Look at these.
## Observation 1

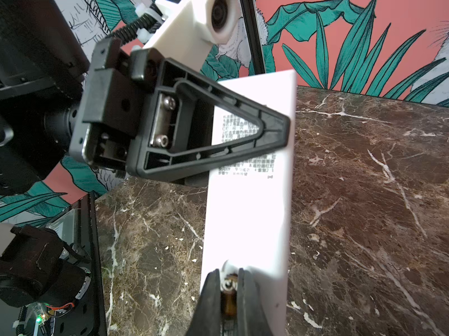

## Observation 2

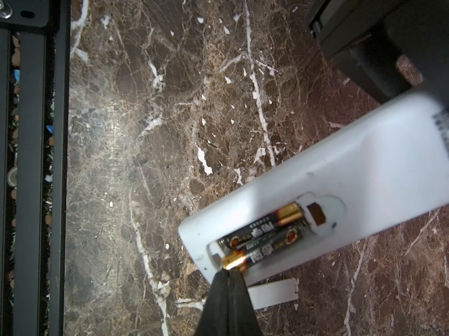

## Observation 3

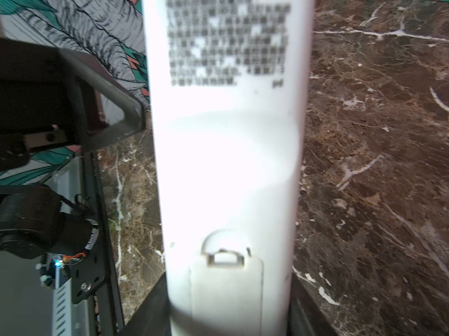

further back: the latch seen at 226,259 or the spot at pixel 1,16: spot at pixel 1,16
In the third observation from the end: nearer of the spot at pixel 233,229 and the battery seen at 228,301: battery seen at 228,301
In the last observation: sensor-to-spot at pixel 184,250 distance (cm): 6.2
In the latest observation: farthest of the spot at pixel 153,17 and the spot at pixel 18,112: spot at pixel 18,112
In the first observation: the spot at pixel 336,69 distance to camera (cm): 54.0
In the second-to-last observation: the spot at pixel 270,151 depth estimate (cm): 23.1
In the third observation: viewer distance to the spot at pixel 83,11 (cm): 42.4
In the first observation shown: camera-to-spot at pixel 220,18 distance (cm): 14.4
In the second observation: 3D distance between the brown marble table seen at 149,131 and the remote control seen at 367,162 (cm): 19.4
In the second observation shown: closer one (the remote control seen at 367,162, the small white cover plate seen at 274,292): remote control
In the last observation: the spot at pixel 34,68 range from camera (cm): 12.1
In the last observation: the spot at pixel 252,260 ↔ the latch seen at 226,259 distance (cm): 0.9
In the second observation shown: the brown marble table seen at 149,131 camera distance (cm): 20.7
